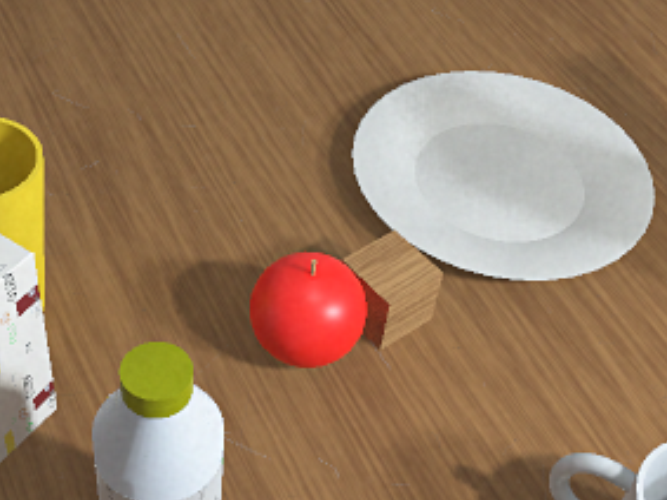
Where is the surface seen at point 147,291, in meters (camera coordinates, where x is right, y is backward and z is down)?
(-0.112, -0.667, 0.025)

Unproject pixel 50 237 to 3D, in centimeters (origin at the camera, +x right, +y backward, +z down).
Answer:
(-17.6, -68.9, -0.8)

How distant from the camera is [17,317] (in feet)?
1.73

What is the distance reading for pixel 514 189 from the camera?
75.5 centimetres

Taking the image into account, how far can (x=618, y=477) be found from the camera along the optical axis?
53.1 cm

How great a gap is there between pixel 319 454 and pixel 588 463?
0.479 ft

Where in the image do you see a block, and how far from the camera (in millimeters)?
[394, 288], 632 millimeters

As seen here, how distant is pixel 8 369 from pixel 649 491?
1.076 ft

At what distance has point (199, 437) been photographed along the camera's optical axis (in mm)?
469

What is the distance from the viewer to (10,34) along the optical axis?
822mm

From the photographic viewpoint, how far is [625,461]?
0.62m

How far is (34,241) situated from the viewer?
1.945ft

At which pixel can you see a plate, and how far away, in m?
(503, 175), 0.764 m

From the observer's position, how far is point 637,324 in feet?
2.26
